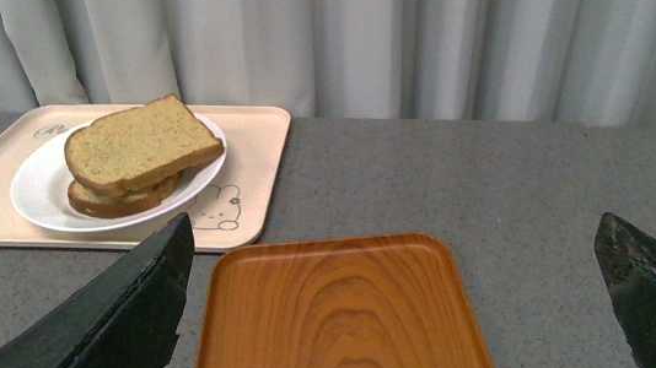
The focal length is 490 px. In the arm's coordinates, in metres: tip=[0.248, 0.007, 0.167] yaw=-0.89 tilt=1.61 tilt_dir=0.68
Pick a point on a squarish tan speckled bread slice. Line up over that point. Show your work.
Squarish tan speckled bread slice: pixel (129, 149)
Spot straight below the gripper: below the image
Gap right in the image ≈ -0.229 m
Gap up in the image ≈ 0.340 m
Image right, in the arm's axes = (cos(yaw), sin(yaw)) = (cos(-0.89), sin(-0.89)) = (0.629, -0.777)
Image up, in the arm's axes = (-sin(yaw), cos(yaw)) = (0.777, 0.629)
Move = gap right · image right + gap up · image up = -0.229 · (0.629, -0.777) + 0.340 · (0.777, 0.629) = (0.120, 0.392) m
Goal = tip + move = (0.248, 0.007) + (0.120, 0.392) = (0.368, 0.399) m
Length of the move = √(0.120² + 0.392²) = 0.410 m
Lined up before the move (within 0.02 m)? 0.410 ≥ 0.02, so no
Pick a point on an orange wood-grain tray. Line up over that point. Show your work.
Orange wood-grain tray: pixel (364, 318)
Spot straight below the gripper: below the image
Gap right in the image ≈ 0.001 m
Gap up in the image ≈ 0.200 m
Image right, in the arm's axes = (cos(yaw), sin(yaw)) = (cos(-0.89), sin(-0.89)) = (0.629, -0.777)
Image up, in the arm's axes = (-sin(yaw), cos(yaw)) = (0.777, 0.629)
Move = gap right · image right + gap up · image up = 0.001 · (0.629, -0.777) + 0.200 · (0.777, 0.629) = (0.156, 0.125) m
Goal = tip + move = (0.248, 0.007) + (0.156, 0.125) = (0.404, 0.132) m
Length of the move = √(0.156² + 0.125²) = 0.200 m
Lined up before the move (within 0.02 m)? 0.200 ≥ 0.02, so no
